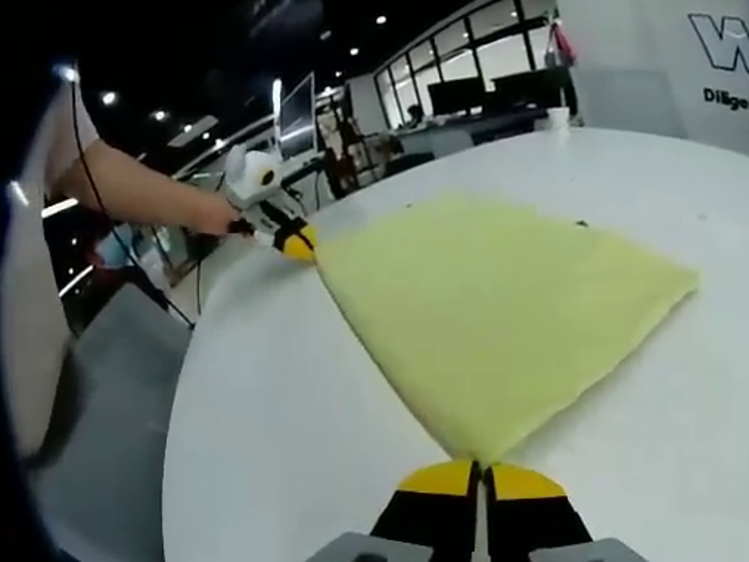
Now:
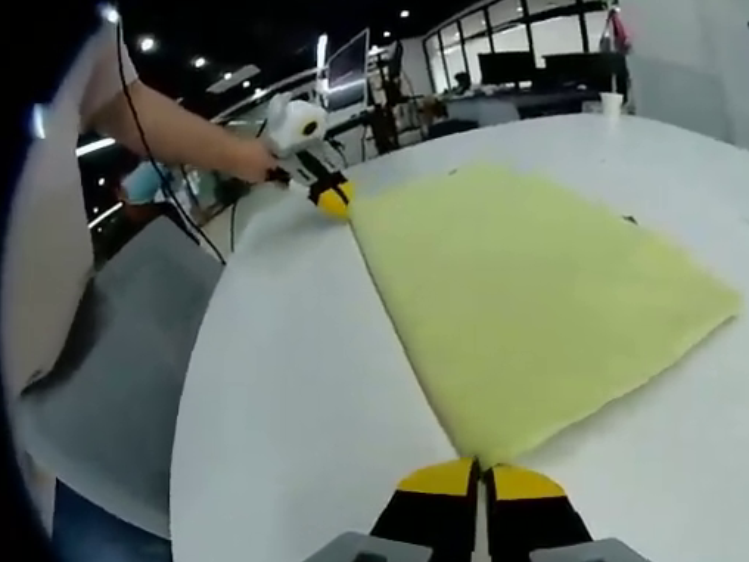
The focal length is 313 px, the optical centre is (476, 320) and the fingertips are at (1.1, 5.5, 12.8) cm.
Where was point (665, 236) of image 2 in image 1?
[618, 234]
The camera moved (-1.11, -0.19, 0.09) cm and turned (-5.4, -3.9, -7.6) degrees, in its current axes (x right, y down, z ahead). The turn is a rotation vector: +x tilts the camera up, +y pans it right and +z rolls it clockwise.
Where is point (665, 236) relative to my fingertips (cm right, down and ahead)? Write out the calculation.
Match in image 1: (618, 234)
Lens distortion: too large to triangulate
Estimated depth: about 23.3 cm
Right of the camera: about 16.7 cm
Down from the camera: about -7.4 cm
Offset = (right, down, depth) - fingertips = (16.7, -7.4, 23.3) - (1.1, 5.5, 12.8) = (15.6, -12.9, 10.5) cm
Between the fingers? no
